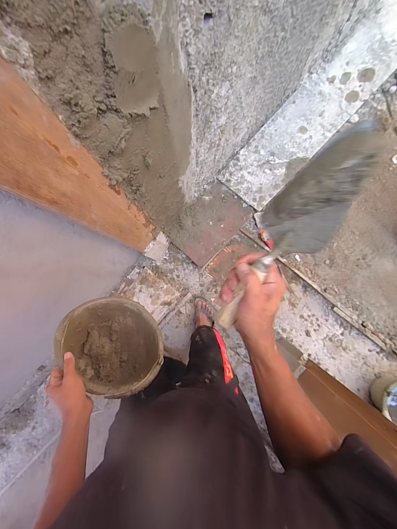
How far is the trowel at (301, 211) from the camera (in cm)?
31.5
